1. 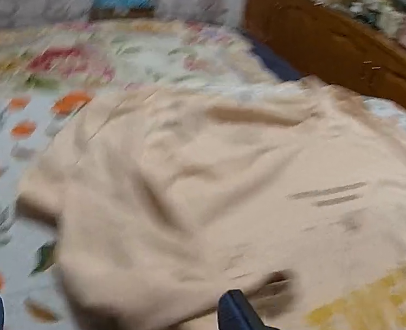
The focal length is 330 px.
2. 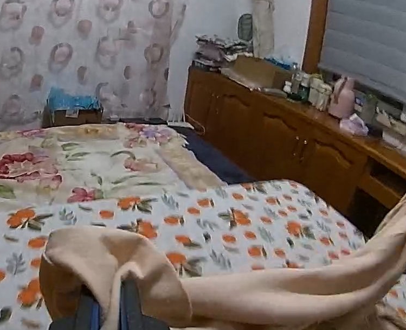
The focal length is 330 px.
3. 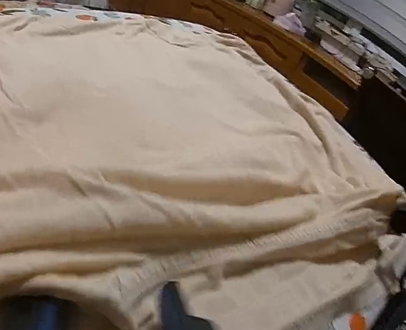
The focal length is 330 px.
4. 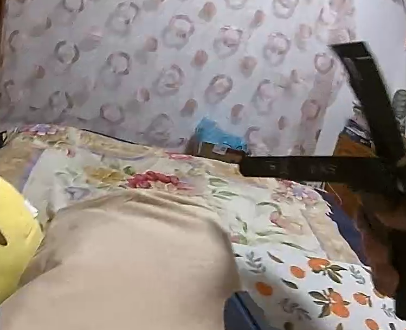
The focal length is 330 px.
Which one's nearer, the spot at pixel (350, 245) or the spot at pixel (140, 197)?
The spot at pixel (140, 197)
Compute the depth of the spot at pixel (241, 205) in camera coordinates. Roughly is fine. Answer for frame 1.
249 millimetres
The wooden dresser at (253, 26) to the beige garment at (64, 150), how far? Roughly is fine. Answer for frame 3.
1491 millimetres
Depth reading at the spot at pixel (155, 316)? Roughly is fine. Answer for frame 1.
155 millimetres
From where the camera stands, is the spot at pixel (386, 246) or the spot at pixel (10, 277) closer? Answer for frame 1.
The spot at pixel (10, 277)
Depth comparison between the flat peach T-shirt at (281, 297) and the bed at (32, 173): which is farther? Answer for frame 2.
The bed
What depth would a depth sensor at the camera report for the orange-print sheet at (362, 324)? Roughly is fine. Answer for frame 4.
292 millimetres
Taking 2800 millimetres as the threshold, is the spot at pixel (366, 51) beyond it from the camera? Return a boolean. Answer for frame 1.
False
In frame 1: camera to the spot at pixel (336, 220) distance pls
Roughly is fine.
265 millimetres
